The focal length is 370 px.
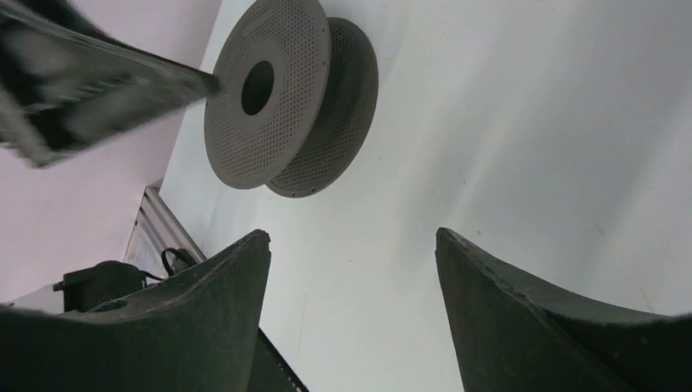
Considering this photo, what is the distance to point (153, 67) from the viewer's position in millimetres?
187

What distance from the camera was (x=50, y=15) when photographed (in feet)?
0.771

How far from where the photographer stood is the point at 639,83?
0.673 ft

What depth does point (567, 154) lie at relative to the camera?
8.85 inches

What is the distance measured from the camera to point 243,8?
0.538m

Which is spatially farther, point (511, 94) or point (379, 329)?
point (379, 329)

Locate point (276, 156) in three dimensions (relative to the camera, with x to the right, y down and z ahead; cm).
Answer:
(-6.0, -3.4, 31.8)

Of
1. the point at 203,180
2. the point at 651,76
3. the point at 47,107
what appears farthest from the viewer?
the point at 203,180

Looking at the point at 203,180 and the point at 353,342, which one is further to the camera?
the point at 203,180

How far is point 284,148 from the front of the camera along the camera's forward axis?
1.021 feet

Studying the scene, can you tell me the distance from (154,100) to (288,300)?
0.249 metres

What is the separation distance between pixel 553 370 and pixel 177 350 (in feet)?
0.231

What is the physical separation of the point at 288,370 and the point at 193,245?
0.256m

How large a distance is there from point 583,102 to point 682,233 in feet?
0.295

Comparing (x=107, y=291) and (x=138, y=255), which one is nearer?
(x=107, y=291)

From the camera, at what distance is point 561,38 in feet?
0.778

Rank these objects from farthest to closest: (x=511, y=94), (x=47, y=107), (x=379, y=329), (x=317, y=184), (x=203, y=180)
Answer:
(x=203, y=180) > (x=317, y=184) > (x=379, y=329) > (x=511, y=94) > (x=47, y=107)

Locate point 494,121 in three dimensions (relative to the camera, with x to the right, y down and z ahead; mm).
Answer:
(106, -53, 260)

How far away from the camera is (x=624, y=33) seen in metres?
0.213

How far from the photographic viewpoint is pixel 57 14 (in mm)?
238

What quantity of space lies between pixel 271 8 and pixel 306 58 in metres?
0.089

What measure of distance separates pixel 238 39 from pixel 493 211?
1.020 ft

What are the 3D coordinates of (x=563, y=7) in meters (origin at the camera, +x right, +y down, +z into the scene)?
(0.144, -0.125, 0.239)
